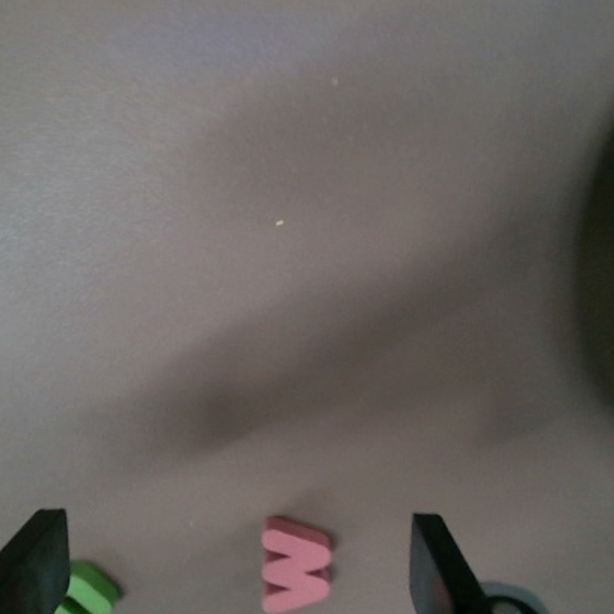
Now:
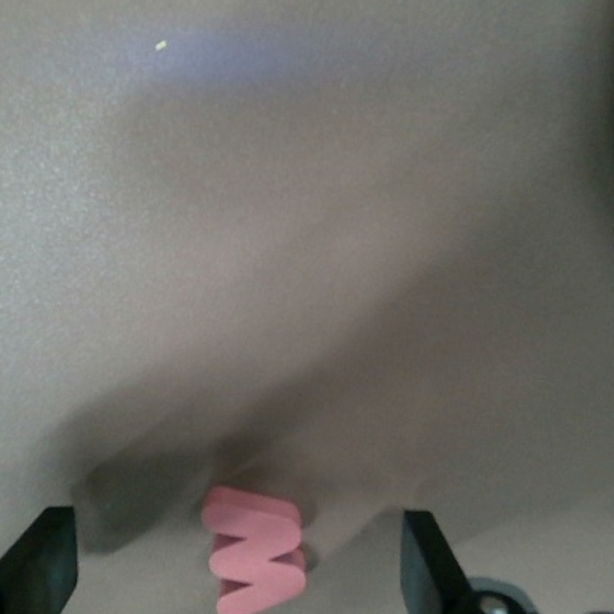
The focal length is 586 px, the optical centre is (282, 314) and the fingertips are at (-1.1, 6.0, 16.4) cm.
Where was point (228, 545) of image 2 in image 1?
[276, 560]
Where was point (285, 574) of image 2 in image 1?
[317, 583]
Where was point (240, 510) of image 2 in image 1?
[287, 536]
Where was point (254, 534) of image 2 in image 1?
[295, 553]
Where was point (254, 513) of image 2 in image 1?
[296, 538]
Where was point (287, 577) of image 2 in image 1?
[318, 585]
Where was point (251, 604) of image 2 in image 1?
[289, 603]
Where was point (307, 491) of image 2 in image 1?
[335, 523]
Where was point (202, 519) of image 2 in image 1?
[262, 540]
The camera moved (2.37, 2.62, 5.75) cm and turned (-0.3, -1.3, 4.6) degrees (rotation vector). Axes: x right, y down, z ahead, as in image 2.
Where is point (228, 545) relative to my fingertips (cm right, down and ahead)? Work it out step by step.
Match in image 1: (276, 560)
Lens distortion: small
Without the rotation = (276, 560) rotated by (0.3, 1.3, -4.6) degrees = (309, 556)
Disparity in x = 309 - 228 = 81 px
Pixels from centre = 309 - 282 = 27 px
Depth = (focal length · move right - pixels from centre · move ahead) / disparity = (586 · 2.37 - 27 · 5.75) / 81 = (1388.82 - 155.25) / 81 = 1233.57 / 81 = 15.2 cm
Right of the camera = (x - centre x) · depth / focal length = (228 - 282) · 15.2 / 586 = -1.4 cm
Down from the camera = (y - centre y) · depth / focal length = (545 - 314) · 15.2 / 586 = 6.0 cm
Offset = (right, down, depth) - fingertips = (-1.4, 6.0, 15.2) - (-1.1, 6.0, 16.4) = (-0.3, 0.0, -1.2) cm
Would the fingertips close on that exact spot? yes
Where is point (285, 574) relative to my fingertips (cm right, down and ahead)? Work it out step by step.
Match in image 1: (317, 583)
Lens distortion: small
Without the rotation = (317, 583) rotated by (0.3, 1.3, -4.6) degrees = (352, 576)
Disparity in x = 352 - 285 = 67 px
Pixels from centre = 352 - 282 = 70 px
Depth = (focal length · move right - pixels from centre · move ahead) / disparity = (586 · 2.37 - 70 · 5.75) / 67 = (1388.82 - 402.5) / 67 = 986.32 / 67 = 14.7 cm
Right of the camera = (x - centre x) · depth / focal length = (285 - 282) · 14.7 / 586 = 0.1 cm
Down from the camera = (y - centre y) · depth / focal length = (574 - 314) · 14.7 / 586 = 6.5 cm
Offset = (right, down, depth) - fingertips = (0.1, 6.5, 14.7) - (-1.1, 6.0, 16.4) = (1.2, 0.5, -1.7) cm
Would the fingertips close on that exact spot? yes
